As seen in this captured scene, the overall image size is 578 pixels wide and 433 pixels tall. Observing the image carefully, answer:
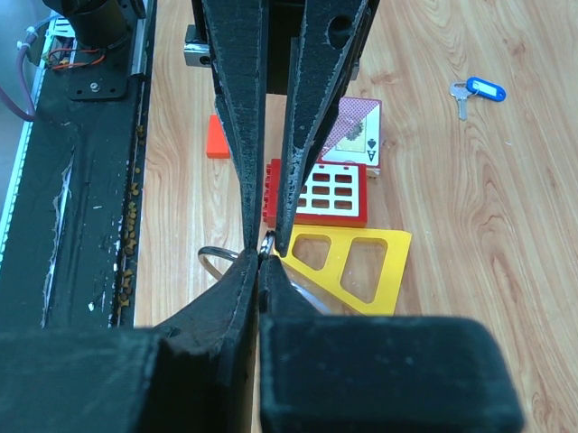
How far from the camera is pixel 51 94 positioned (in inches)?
17.91

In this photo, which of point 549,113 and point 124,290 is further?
point 549,113

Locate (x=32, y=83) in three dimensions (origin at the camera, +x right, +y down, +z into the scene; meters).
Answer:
(-0.315, -0.164, 0.462)

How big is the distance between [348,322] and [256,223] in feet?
0.351

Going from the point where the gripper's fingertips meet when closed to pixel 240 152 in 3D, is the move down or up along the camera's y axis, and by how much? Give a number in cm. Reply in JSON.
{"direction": "up", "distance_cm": 3.9}

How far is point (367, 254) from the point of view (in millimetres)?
388

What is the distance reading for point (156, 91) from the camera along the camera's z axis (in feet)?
1.519

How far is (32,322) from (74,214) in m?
0.113

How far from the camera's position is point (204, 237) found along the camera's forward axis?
394 millimetres

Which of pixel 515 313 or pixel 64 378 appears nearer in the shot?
pixel 64 378

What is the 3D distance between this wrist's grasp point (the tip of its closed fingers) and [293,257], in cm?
22.7

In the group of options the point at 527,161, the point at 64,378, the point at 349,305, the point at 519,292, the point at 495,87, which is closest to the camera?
the point at 64,378

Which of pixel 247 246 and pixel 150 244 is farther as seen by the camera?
pixel 150 244

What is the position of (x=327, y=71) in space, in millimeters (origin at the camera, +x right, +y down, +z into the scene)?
(12, -46, 123)

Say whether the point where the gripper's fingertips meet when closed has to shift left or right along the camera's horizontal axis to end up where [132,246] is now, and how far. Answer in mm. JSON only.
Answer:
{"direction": "left", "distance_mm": 150}

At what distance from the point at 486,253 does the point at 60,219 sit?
1.439 feet

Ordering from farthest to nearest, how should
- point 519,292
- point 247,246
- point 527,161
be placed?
point 527,161, point 519,292, point 247,246

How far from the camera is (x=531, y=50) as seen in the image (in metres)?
0.494

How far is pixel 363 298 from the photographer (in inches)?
14.65

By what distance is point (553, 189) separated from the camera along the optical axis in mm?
421

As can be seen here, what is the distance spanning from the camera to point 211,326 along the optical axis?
0.260ft

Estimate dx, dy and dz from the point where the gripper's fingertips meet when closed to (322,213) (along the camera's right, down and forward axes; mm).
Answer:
(43, -20, 220)

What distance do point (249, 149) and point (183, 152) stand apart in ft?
1.058

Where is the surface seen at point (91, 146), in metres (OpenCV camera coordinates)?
(-0.224, -0.079, 0.430)

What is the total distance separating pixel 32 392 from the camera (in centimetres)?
3.0

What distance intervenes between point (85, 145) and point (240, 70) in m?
0.378

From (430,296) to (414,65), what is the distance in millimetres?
286
